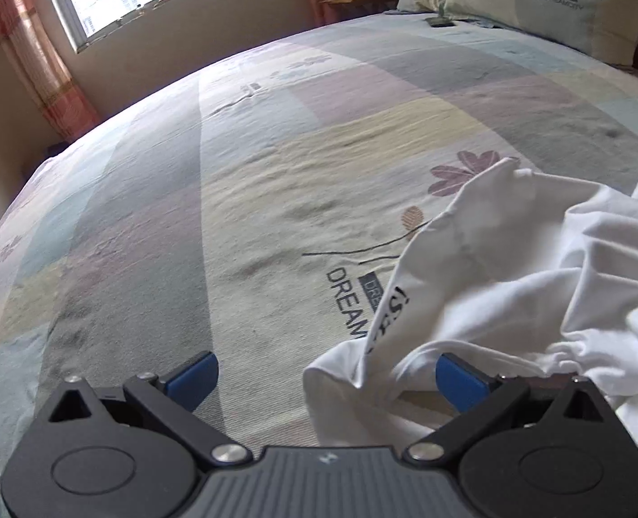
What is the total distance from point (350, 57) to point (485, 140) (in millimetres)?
462

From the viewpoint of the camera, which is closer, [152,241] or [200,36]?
[152,241]

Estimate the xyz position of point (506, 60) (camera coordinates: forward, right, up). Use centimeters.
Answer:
(49.6, 36.4, 39.8)

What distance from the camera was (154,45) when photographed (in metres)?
1.686

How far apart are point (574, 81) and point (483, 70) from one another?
0.600 ft

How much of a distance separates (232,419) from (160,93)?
1.203 meters

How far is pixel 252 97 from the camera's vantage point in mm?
582

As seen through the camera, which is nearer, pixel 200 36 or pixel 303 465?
pixel 303 465

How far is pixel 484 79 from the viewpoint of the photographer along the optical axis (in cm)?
43.9

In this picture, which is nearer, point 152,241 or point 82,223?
point 152,241

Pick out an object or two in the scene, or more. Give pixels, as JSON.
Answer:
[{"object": "shirt", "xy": [488, 265]}]

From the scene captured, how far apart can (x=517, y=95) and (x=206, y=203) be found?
0.460 meters

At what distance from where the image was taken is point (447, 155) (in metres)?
0.324

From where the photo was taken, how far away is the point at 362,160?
0.349 m

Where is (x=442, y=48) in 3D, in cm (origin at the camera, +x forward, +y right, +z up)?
(59.4, 26.6, 46.7)

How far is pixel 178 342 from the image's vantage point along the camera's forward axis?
0.243 m

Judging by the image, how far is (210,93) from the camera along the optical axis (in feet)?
2.337

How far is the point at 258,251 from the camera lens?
28.8 cm
